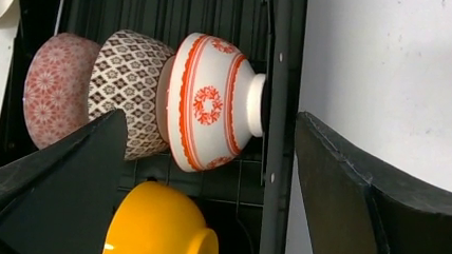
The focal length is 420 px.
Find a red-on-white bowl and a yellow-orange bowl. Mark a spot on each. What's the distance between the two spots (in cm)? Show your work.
Red-on-white bowl: pixel (215, 92), depth ≈ 29.6 cm
Yellow-orange bowl: pixel (162, 248), depth ≈ 29.2 cm
Difference in the image plane ≈ 11.7 cm
Depth difference = 29.6 - 29.2 = 0.4 cm
Distance = √(difference in the image plane² + depth difference²) = √(11.7² + 0.4²) = 11.7 cm
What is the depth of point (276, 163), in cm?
32.2
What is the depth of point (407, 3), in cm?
39.3
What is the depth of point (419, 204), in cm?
6.7
